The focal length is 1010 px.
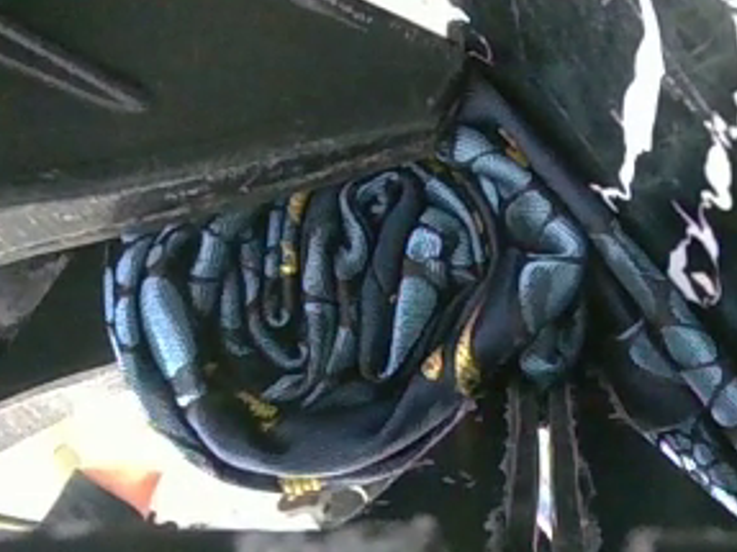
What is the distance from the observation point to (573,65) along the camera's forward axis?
94mm

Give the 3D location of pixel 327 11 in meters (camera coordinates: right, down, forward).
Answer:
(-0.005, -0.031, 0.120)

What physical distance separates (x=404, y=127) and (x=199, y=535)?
0.082 m

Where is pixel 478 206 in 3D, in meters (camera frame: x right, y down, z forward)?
(0.013, -0.008, 0.121)

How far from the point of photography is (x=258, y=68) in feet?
0.387

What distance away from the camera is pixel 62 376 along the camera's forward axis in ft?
0.517

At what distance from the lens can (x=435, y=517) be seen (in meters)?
0.083

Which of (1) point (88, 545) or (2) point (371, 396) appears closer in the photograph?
(1) point (88, 545)

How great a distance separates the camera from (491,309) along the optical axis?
115 millimetres

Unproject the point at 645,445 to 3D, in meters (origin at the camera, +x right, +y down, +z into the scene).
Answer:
(0.027, 0.017, 0.097)

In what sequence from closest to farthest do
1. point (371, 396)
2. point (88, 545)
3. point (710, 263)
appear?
point (88, 545), point (710, 263), point (371, 396)

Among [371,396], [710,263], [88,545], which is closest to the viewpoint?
[88,545]

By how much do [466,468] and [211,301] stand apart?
0.049 meters

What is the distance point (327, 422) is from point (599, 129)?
4.7 centimetres

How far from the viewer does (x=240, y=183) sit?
11.8 cm

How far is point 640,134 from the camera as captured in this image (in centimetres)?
9.2

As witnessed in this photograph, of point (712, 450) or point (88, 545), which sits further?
point (712, 450)

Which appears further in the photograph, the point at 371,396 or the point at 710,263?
the point at 371,396

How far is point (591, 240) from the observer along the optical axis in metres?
0.116

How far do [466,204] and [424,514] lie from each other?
48 millimetres

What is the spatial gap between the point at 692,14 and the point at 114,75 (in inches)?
2.78

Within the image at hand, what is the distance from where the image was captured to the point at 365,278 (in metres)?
0.125
